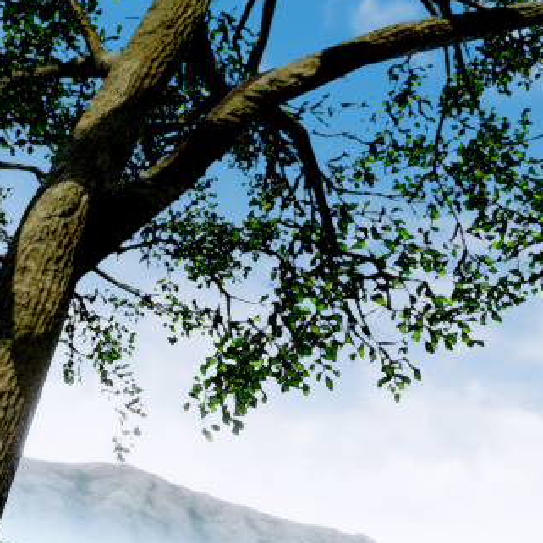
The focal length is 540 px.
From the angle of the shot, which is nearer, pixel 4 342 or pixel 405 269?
pixel 4 342

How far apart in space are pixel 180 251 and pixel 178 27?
1972 cm

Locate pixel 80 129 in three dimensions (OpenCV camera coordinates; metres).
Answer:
(-1.97, -1.47, 5.22)

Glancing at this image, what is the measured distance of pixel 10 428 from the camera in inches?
166

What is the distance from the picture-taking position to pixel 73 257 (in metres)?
4.82

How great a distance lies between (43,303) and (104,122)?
196 centimetres

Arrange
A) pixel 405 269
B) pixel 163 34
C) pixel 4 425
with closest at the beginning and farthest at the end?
pixel 4 425, pixel 163 34, pixel 405 269

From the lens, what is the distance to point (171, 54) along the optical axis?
19.1 feet

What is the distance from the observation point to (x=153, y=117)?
13712 millimetres

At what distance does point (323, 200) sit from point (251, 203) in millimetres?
2366

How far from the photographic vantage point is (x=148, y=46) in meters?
5.66

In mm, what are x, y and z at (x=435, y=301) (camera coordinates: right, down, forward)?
(2794, 498, 10329)

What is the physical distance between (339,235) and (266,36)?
933cm

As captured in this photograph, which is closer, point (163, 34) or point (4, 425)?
point (4, 425)

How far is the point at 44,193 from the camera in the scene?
4.89 metres

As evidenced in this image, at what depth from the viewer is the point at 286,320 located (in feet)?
35.7

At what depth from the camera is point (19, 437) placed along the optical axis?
4.31 metres

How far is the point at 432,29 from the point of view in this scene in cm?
632

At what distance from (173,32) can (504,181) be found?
14.0 m

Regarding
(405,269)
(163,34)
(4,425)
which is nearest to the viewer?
(4,425)

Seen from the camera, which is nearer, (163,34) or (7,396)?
(7,396)

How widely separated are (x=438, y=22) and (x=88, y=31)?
5.60 metres

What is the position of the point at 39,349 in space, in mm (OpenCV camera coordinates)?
(-2033, 669, 4464)
